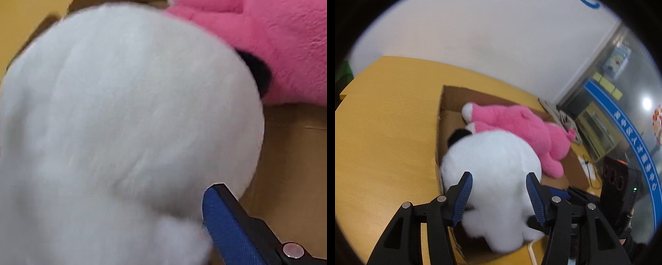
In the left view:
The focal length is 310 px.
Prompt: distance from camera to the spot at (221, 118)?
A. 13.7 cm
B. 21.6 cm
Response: A. 13.7 cm

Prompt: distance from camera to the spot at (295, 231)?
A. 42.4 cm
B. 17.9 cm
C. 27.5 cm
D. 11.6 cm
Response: B. 17.9 cm

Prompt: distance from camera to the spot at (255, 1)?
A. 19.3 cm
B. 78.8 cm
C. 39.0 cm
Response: A. 19.3 cm

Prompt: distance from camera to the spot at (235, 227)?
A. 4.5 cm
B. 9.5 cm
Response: B. 9.5 cm

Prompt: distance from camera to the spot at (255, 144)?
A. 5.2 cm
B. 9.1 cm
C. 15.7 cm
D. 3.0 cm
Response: C. 15.7 cm

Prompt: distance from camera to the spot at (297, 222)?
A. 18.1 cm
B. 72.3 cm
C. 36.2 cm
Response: A. 18.1 cm

